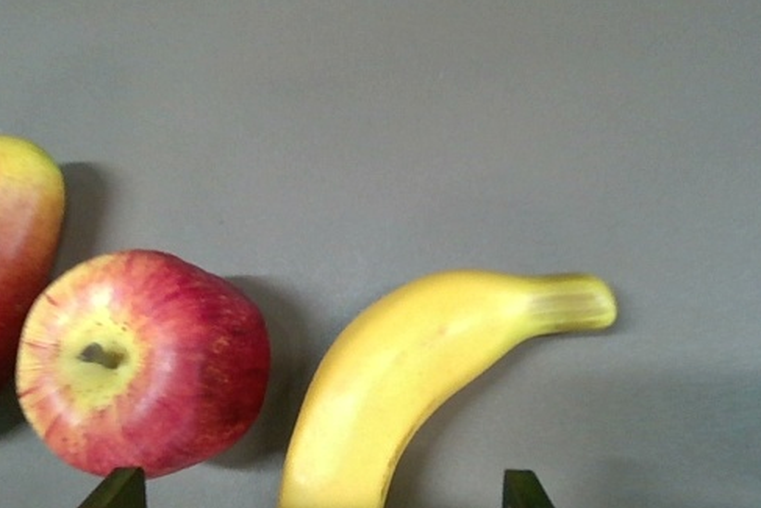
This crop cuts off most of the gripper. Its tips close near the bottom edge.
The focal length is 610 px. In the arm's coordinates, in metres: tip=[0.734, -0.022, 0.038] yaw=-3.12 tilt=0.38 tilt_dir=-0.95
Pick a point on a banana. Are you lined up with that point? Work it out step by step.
Banana: at (382, 433)
Spot straight below the gripper: (332, 500)
Offset right in the picture ≈ 0.013 m
Offset up in the picture ≈ 0.019 m
Picture right, in the arm's axes = (cos(yaw), sin(yaw)) = (cos(-3.12), sin(-3.12)) = (-1.000, -0.022)
Picture up, in the arm's axes = (-sin(yaw), cos(yaw)) = (0.022, -1.000)
Move = offset right × picture right + offset up × picture up = 0.013 × (-1.000, -0.022) + 0.019 × (0.022, -1.000) = (-0.013, -0.019) m
New position = tip + move = (0.734, -0.022) + (-0.013, -0.019) = (0.721, -0.041) m
Distance to move = √((-0.013)² + (-0.019)²) = 0.023 m
Lined up (within 0.02 m)? 0.023 ≥ 0.02, so no
